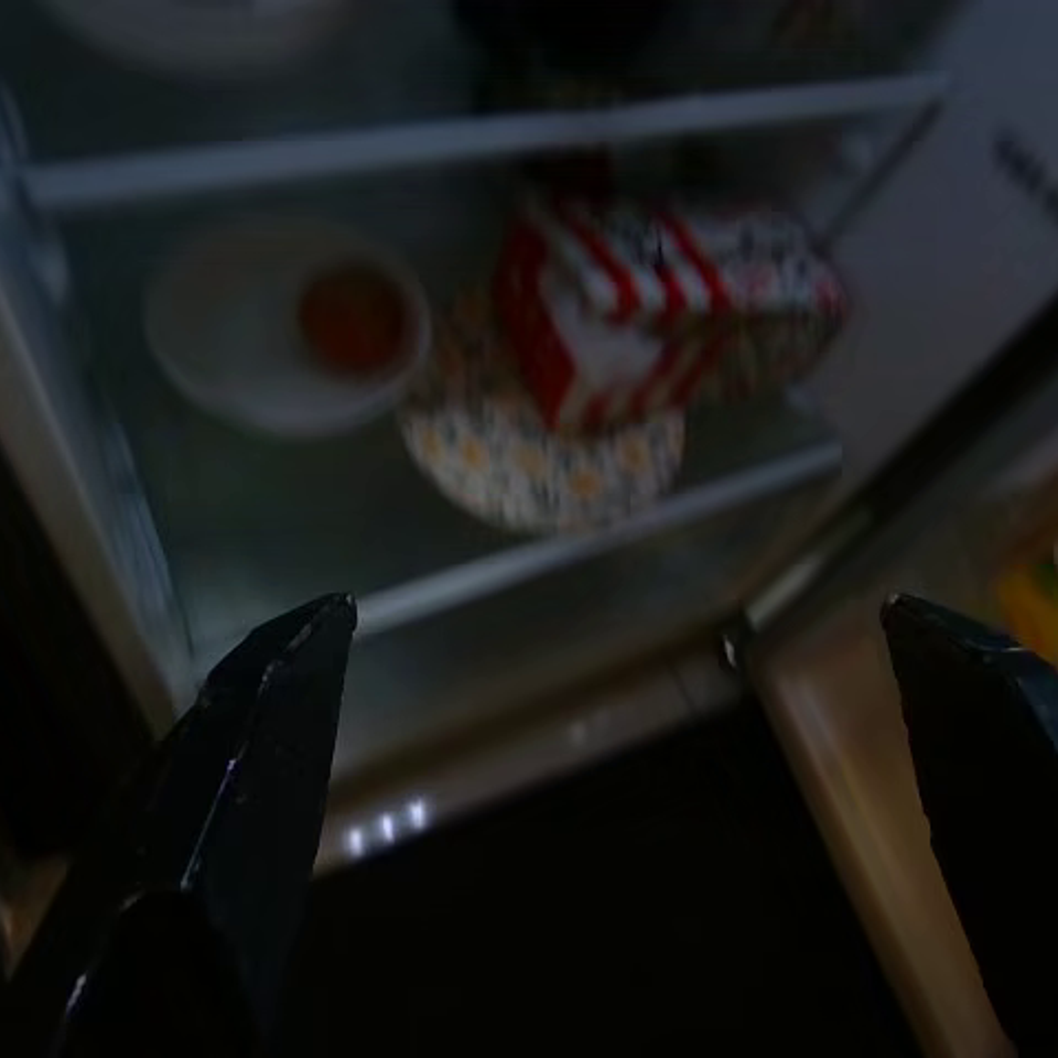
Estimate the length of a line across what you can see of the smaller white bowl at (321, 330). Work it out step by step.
True size ≈ 15.2 cm
Endpoints: (144, 330), (430, 330)
Apparent size = 430 - 144 = 286 px
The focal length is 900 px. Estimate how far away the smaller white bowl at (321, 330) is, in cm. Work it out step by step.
Depth = focal length · true size / apparent size = 900 · 15.2 / 286 = 47.8 cm
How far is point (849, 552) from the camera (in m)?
0.649
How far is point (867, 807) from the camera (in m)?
0.725
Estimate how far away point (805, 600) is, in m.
0.714
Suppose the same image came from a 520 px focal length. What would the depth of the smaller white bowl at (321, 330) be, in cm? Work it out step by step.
Depth = focal length · true size / apparent size = 520 · 15.2 / 286 = 27.6 cm
